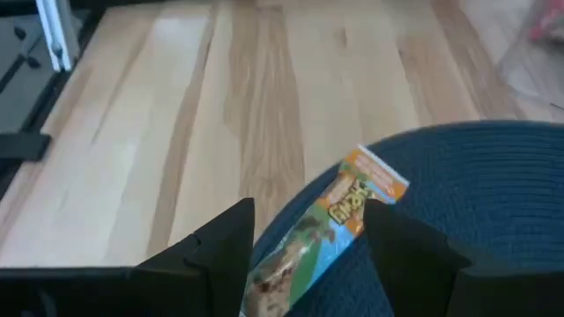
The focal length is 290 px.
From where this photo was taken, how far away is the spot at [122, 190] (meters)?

The camera is 0.22 metres from the spot at [122, 190].

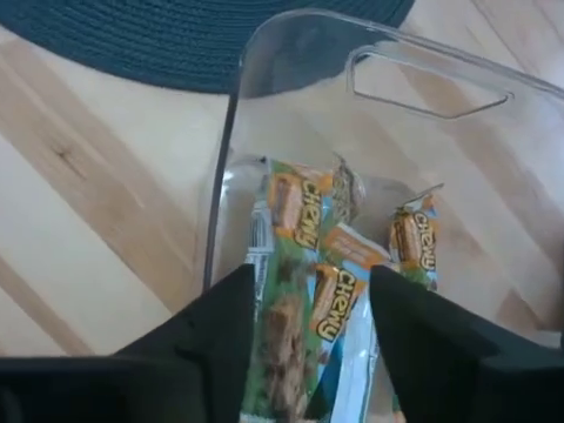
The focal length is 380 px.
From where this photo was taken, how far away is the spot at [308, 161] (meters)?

The camera is 0.23 metres from the spot at [308, 161].

